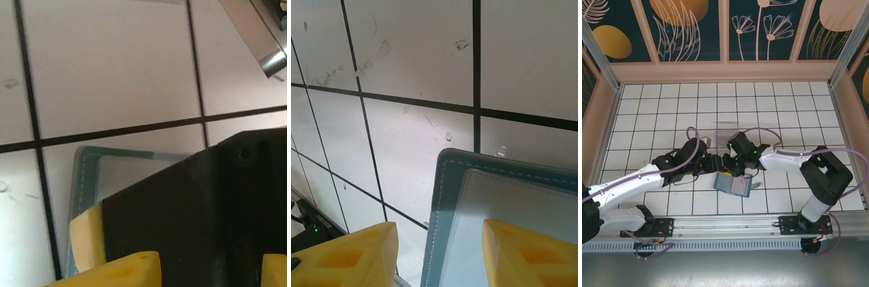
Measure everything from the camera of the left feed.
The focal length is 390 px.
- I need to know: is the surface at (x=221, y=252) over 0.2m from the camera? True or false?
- false
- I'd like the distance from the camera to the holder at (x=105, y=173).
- 0.213m
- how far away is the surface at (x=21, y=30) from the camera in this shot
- 0.195m
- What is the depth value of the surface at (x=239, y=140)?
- 0.103m
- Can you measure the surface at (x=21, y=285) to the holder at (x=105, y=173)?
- 0.066m
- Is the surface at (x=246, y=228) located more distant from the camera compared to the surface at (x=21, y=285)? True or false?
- false
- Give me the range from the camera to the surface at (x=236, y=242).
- 0.104m
